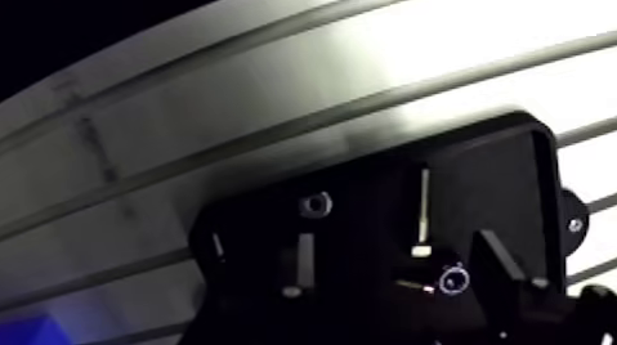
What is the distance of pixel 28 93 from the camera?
0.790 feet

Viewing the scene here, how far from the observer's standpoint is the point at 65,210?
272mm

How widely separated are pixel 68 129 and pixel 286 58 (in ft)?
0.411

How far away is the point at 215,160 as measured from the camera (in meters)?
0.258

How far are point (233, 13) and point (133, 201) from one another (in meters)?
0.117

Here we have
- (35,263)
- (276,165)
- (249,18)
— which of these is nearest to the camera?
(249,18)

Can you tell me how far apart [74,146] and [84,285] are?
0.098 metres

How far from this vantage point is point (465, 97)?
0.244 meters

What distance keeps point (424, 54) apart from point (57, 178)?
21.2 centimetres

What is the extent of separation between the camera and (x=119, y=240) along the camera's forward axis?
27.4 centimetres

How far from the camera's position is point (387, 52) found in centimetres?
23.6

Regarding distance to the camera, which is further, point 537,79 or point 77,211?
point 77,211

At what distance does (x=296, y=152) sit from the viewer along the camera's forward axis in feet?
0.840

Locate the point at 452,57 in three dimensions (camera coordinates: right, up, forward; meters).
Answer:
(0.072, 0.058, 0.236)

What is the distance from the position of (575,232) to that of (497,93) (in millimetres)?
97

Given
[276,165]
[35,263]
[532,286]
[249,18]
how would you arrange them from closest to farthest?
[532,286]
[249,18]
[276,165]
[35,263]

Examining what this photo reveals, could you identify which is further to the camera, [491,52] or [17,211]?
[17,211]

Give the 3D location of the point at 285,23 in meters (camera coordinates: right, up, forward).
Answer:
(-0.011, 0.073, 0.236)

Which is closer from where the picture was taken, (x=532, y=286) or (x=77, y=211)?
(x=532, y=286)

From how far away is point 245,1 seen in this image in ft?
0.747

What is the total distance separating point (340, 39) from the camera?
0.234m

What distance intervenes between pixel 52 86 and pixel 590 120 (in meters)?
0.298

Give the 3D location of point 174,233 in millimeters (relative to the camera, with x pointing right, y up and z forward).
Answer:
(-76, -34, 273)
